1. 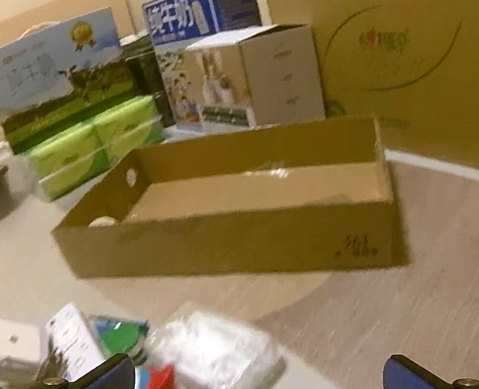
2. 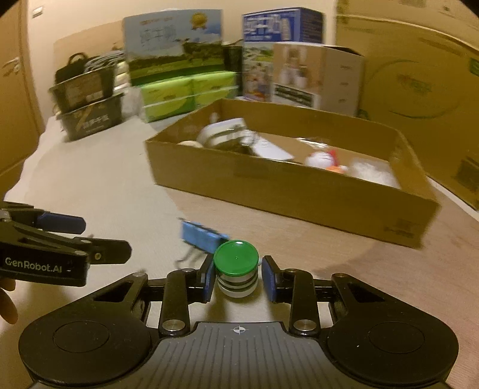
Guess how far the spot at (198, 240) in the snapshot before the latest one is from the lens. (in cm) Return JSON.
{"value_cm": 35.2}

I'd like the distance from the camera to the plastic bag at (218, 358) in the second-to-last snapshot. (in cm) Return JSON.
{"value_cm": 24.9}

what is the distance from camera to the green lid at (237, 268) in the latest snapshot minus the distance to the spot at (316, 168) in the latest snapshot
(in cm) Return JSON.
{"value_cm": -6.0}

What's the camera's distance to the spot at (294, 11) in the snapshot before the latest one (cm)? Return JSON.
{"value_cm": 54.5}

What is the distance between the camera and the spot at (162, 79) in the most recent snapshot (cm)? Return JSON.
{"value_cm": 50.1}

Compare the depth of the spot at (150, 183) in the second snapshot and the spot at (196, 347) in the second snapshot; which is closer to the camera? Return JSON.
{"value": "spot at (196, 347) in the second snapshot"}

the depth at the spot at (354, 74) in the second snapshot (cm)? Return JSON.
{"value_cm": 33.4}

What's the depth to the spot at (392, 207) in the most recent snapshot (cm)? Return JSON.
{"value_cm": 17.8}

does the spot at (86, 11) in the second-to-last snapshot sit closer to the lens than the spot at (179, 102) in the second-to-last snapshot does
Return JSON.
{"value": false}

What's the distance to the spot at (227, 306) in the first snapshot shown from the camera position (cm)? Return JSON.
{"value_cm": 33.1}

